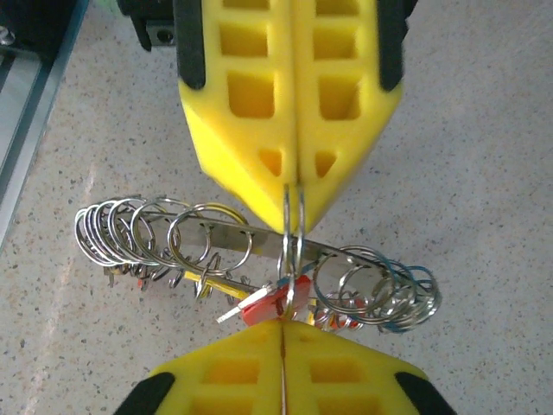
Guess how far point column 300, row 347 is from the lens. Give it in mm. Its depth is about 73 millimetres.
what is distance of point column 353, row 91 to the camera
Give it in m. Depth: 0.079 metres.
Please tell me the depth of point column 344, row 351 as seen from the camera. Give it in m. The depth is 0.071 metres.
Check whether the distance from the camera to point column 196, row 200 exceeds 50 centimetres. No.
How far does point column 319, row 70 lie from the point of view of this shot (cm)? Estimated at 7.5 centimetres.
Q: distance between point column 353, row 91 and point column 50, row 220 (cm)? About 26.1 centimetres, straight-line.
